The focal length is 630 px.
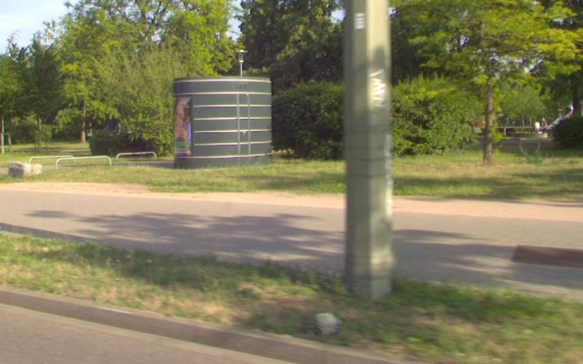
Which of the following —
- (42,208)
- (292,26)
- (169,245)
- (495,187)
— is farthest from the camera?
(292,26)

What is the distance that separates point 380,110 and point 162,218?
4.99 m

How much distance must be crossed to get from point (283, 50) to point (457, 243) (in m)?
39.3

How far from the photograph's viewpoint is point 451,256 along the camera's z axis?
7227mm

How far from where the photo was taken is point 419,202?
11.7 m

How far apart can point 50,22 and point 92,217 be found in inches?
1827

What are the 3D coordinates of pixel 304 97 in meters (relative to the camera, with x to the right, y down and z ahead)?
(0.41, -2.90, 22.59)

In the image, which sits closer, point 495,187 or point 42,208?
point 42,208

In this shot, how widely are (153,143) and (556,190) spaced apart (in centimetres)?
1894

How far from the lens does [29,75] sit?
123 feet

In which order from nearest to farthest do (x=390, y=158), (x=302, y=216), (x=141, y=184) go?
(x=390, y=158)
(x=302, y=216)
(x=141, y=184)

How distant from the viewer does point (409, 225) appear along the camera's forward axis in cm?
902

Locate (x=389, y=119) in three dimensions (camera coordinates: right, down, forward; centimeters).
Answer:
(82, -52, 560)

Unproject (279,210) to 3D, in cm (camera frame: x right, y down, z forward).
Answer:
(-21, 44, 1029)

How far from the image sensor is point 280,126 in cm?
2344

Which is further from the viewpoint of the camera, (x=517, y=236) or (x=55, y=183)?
(x=55, y=183)

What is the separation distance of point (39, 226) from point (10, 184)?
21.3 ft

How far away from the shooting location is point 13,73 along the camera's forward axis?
126 ft

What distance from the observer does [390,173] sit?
5.61m

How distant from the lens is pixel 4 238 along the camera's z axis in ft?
25.3

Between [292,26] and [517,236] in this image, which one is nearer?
[517,236]

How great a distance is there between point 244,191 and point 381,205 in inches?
307

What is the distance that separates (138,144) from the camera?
3073cm
